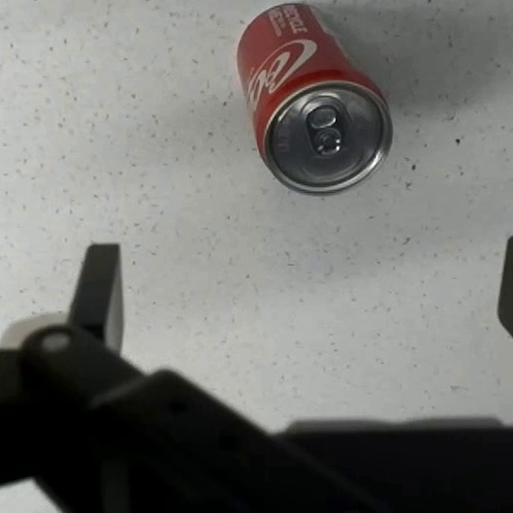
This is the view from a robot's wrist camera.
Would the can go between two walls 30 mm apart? No.
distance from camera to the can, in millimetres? About 279 mm.
